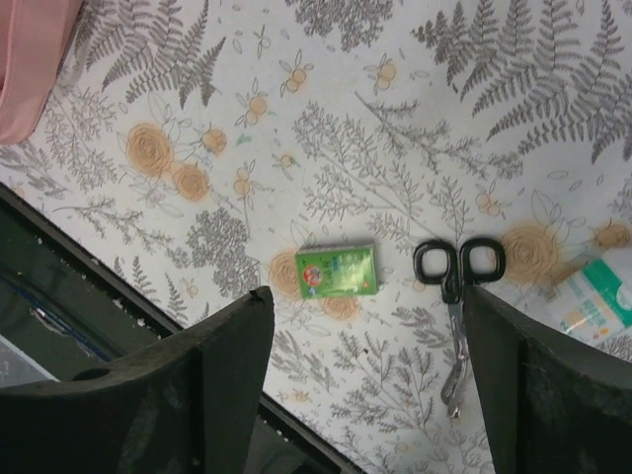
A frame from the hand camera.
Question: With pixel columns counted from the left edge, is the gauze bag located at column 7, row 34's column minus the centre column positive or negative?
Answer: Negative

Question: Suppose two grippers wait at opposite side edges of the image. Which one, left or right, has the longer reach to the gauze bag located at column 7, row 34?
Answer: Right

